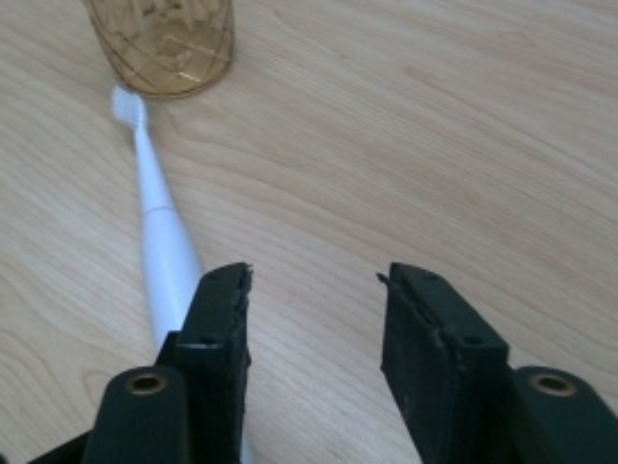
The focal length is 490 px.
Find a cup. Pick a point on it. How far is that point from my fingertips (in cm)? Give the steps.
Where the fingertips would meet: at (314, 300), depth ~ 11.2 cm
Cup: at (164, 39), depth ~ 23.7 cm
Ahead = object depth - fingertip depth = 23.7 - 11.2 = 12.5 cm
Right of the fingertips ~ -6.3 cm
Down from the fingertips ~ -11.8 cm
Distance = sqrt(ahead**2 + right**2 + down**2) = sqrt(12.5**2 + (-6.3)**2 + (-11.8)**2) = 18.3 cm
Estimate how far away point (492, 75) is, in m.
0.262
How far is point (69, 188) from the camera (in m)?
0.239
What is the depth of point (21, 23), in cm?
30.6
